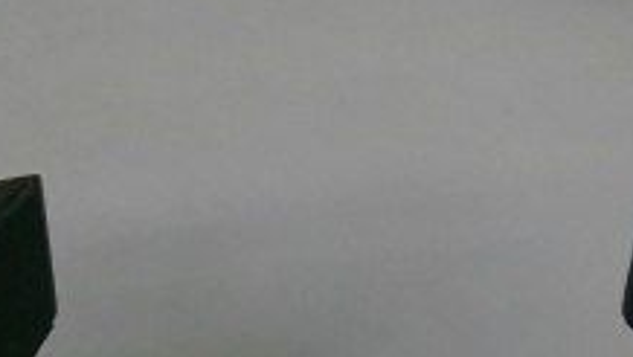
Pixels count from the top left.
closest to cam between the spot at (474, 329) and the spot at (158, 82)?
spot at (474, 329)
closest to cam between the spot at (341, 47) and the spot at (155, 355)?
spot at (155, 355)
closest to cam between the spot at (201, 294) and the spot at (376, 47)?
spot at (201, 294)
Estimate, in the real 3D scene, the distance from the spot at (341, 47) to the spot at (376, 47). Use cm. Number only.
1.2
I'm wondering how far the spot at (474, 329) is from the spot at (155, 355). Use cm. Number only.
8.1
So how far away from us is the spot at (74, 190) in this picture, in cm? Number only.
16.8
